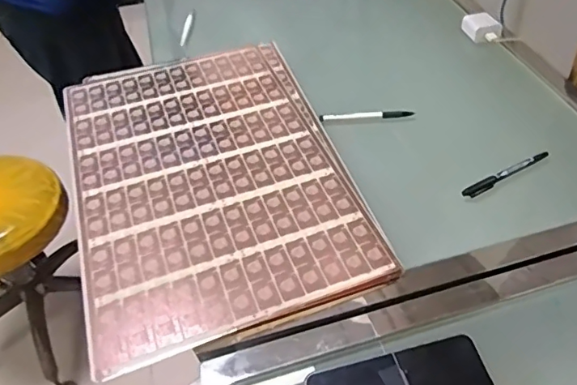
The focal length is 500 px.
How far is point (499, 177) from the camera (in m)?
0.62
